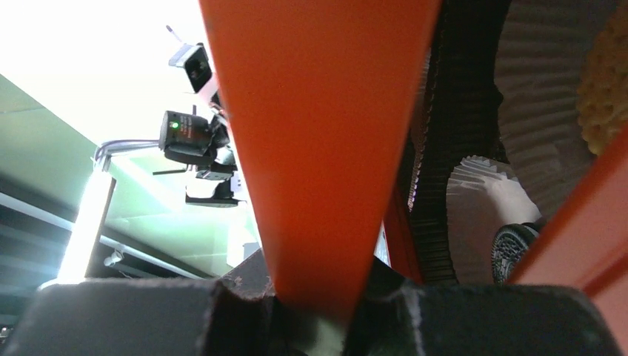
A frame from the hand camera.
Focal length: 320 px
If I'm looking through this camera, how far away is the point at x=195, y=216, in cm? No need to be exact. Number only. 228
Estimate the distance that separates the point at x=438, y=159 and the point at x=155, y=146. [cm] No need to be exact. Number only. 104
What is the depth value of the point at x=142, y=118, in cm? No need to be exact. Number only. 101
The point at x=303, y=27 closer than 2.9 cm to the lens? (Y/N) N
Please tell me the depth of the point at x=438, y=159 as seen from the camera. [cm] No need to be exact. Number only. 20
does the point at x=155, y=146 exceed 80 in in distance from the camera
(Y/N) N
